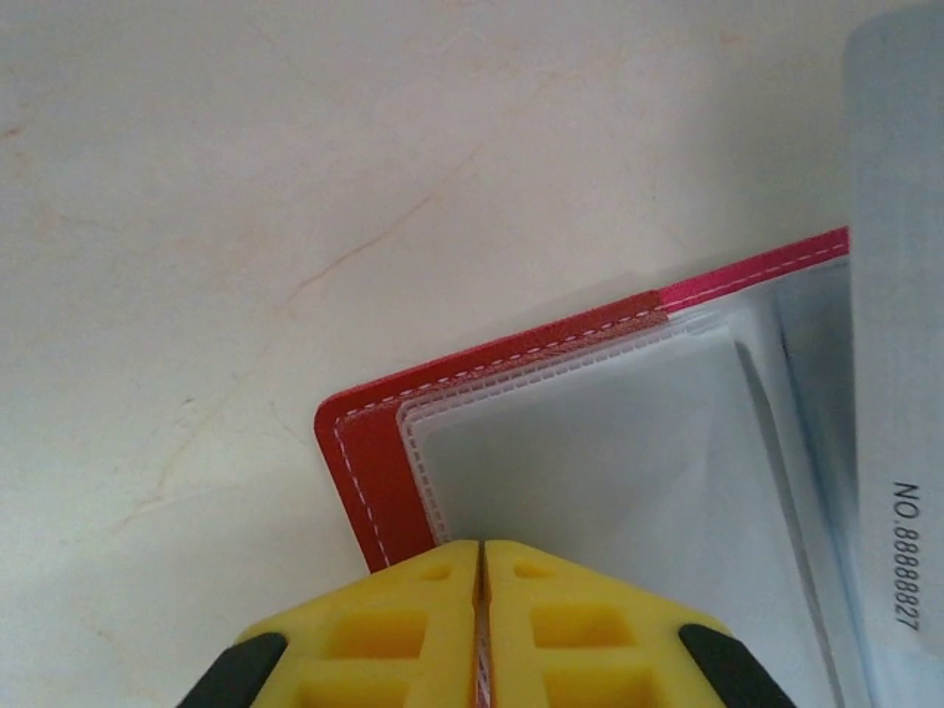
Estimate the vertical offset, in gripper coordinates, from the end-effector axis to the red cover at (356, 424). Up 2.2 cm.
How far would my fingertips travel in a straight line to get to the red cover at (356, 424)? 3.1 cm.
